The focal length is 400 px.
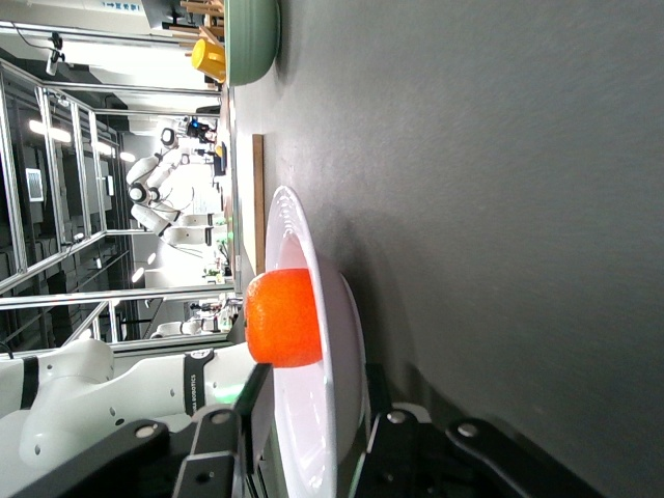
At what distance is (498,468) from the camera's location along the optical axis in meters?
0.093

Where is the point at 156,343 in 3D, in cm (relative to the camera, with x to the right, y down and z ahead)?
(-59.3, 31.0, 132.4)

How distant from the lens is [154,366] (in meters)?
0.737

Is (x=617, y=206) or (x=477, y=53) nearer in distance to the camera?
(x=617, y=206)

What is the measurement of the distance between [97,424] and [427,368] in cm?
70.3

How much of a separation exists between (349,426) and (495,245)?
11.0cm

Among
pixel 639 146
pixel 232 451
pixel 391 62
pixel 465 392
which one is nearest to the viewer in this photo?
pixel 639 146

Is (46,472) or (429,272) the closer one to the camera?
(429,272)

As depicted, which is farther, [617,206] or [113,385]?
[113,385]

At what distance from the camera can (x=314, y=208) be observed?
318 mm

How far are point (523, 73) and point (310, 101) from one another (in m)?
0.239

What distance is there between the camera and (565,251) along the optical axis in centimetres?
9.3

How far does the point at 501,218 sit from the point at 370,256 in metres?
0.100

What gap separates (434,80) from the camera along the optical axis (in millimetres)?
144

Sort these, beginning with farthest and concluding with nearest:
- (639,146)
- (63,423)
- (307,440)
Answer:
(63,423) → (307,440) → (639,146)

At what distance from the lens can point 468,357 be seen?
0.131m

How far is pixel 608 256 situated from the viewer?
3.28 inches

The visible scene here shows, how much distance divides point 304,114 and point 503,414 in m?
0.289

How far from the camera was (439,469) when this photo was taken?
0.341 feet

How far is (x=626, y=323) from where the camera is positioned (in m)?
0.080

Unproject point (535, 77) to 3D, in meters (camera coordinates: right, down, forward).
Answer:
(0.050, -0.043, 0.099)

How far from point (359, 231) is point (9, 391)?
771 millimetres

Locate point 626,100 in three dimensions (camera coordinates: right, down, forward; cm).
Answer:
(5.7, -3.0, 7.8)
